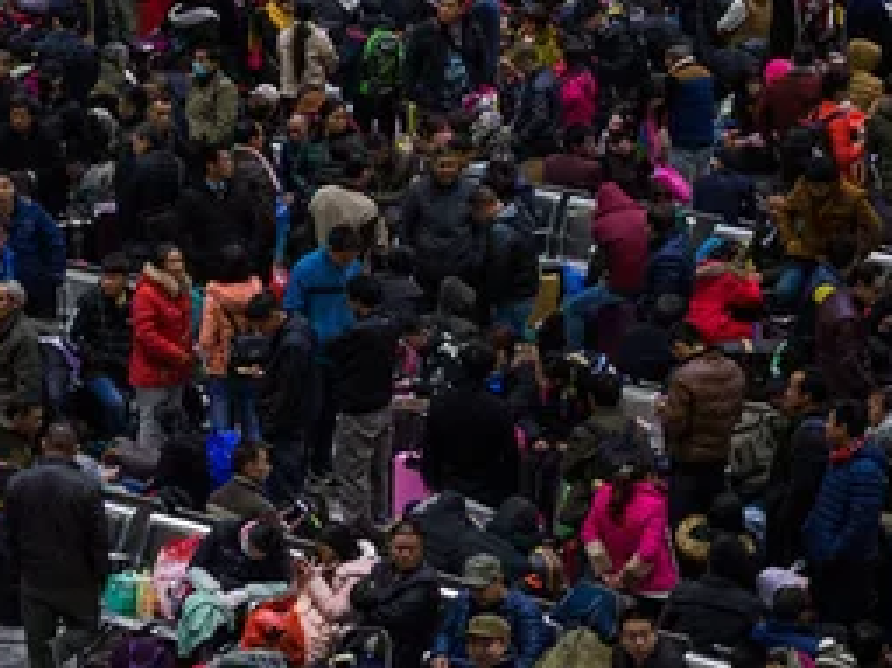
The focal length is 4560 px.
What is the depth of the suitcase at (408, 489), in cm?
2232.8
